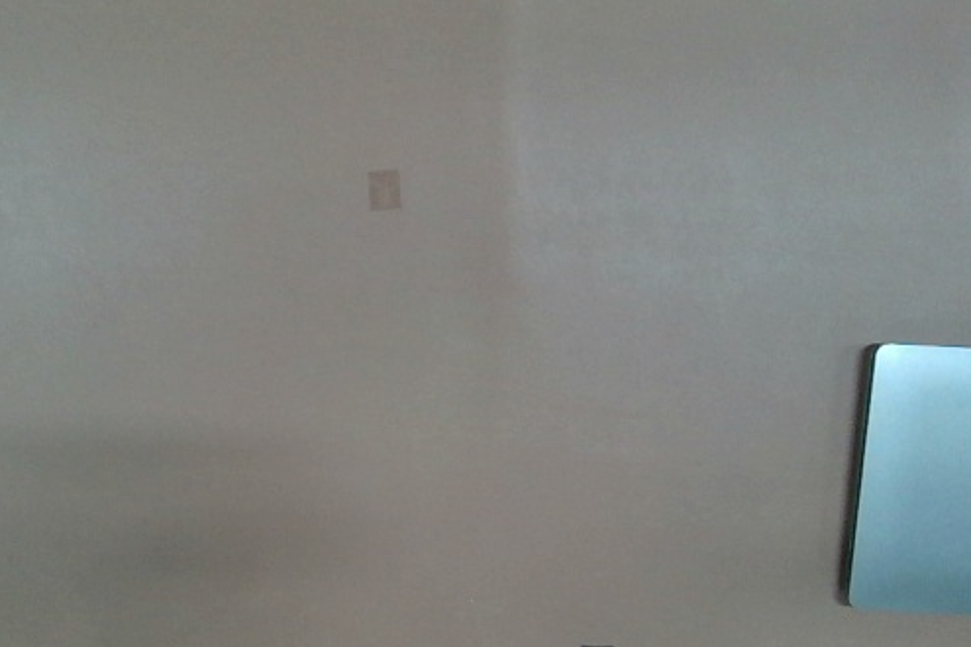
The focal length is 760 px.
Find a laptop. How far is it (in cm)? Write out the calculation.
Position in the image: (946, 479)
Edges: (935, 612), (948, 347)
Apparent size = √((948 - 935)² + (612 - 347)²) = 265 px
True size ≈ 20.9 cm
Distance = focal length × true size / apparent size = 760 × 20.9 / 265 = 59.9 cm
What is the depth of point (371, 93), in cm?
57.1
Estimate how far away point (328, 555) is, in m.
0.606
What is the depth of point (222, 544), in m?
0.608
